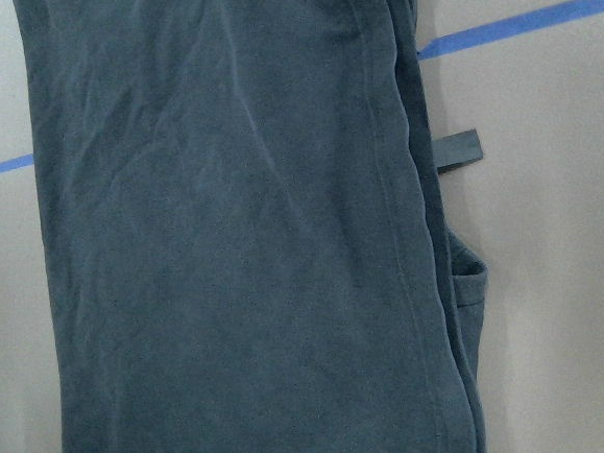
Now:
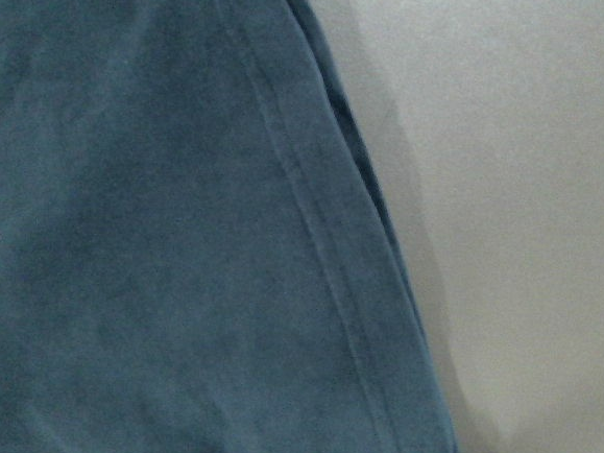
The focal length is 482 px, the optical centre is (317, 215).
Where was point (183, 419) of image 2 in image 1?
out of view
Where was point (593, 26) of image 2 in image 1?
out of view
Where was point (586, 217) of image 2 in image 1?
out of view
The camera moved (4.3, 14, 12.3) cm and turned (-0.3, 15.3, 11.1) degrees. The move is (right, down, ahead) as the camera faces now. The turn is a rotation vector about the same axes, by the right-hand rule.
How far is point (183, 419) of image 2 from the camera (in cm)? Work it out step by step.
In image 1: out of view, so can't triangulate
Depth by eye ≈ 15.5 cm
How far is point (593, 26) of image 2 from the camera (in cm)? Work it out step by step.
In image 1: out of view, so can't triangulate
Depth by eye ≈ 13.0 cm
